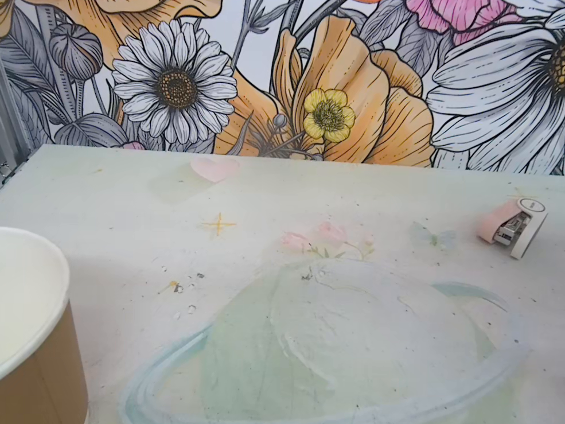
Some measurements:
Could you tell me whether the small stapler would fit into a gap 0.9 in wide? Answer yes or no.
no
